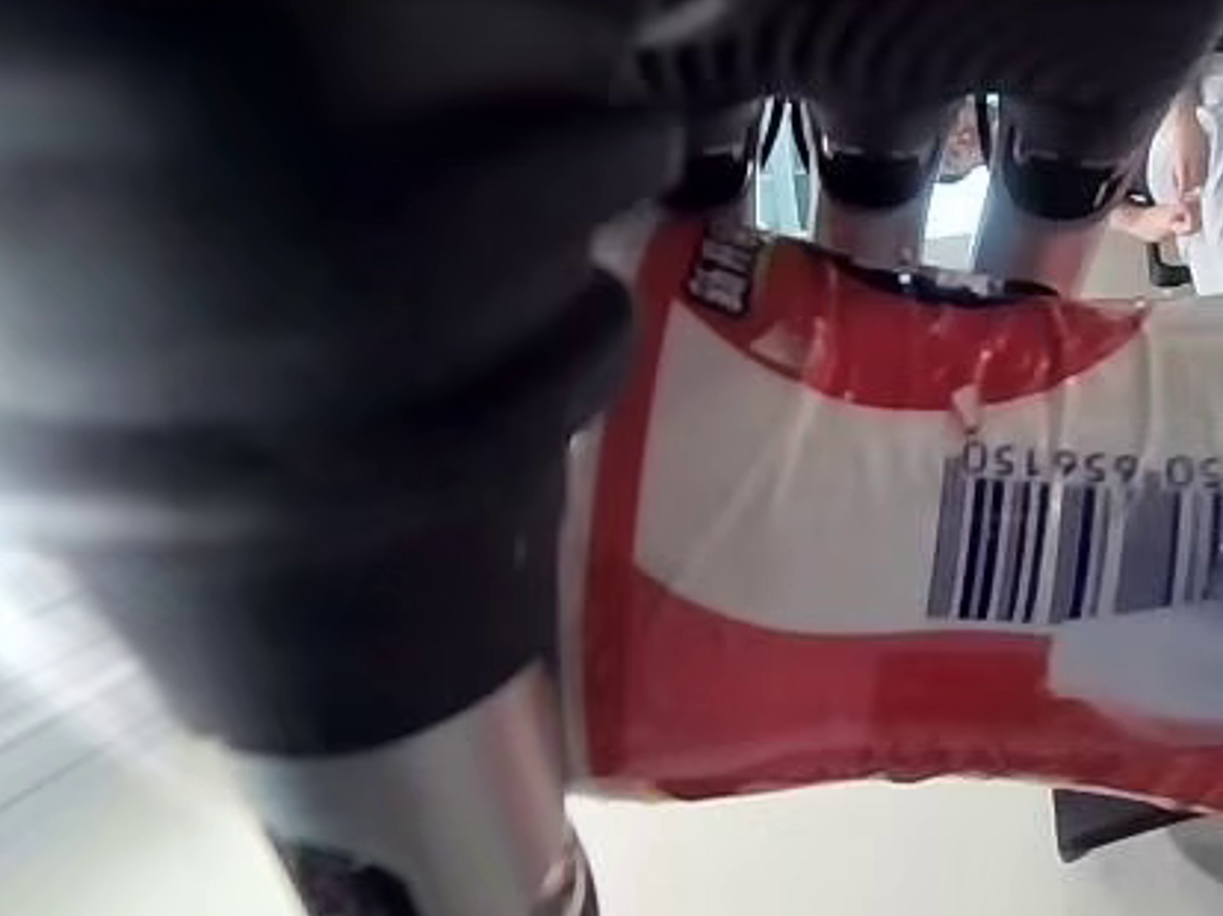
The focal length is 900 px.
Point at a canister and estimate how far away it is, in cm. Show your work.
Position in the image: (1050, 568)
Edge pixels: (1021, 774), (1069, 301)
Span in the image = √((1069 − 1021)² + (774 − 301)²) = 475 px
Real span ≈ 5.1 cm
Distance = focal length × real span / span in the image = 900 × 5.1 / 475 = 9.7 cm
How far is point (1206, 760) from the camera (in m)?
0.091
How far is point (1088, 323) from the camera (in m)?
0.096
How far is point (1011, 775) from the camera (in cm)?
9.8
